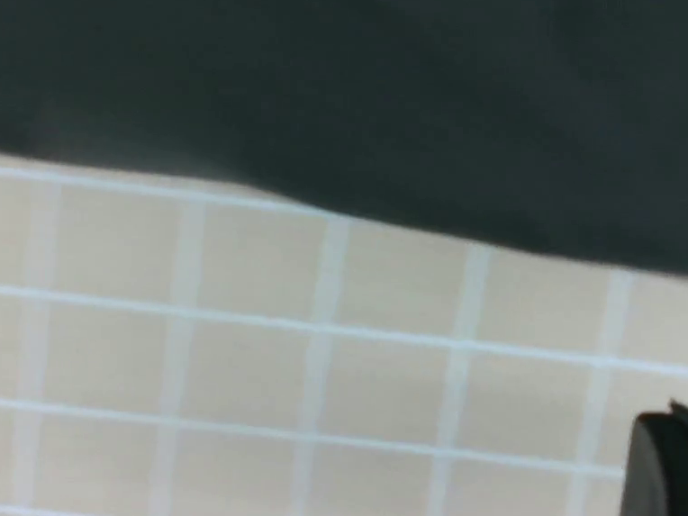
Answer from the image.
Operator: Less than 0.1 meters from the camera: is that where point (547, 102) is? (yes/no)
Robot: No
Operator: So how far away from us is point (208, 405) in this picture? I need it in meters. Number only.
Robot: 0.280
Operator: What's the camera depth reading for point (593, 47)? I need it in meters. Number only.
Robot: 0.240
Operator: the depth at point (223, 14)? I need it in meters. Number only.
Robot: 0.252
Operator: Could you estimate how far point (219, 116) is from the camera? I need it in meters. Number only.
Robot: 0.258
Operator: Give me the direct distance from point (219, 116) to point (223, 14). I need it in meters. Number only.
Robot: 0.030
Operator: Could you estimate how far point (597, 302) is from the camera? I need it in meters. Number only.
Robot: 0.258
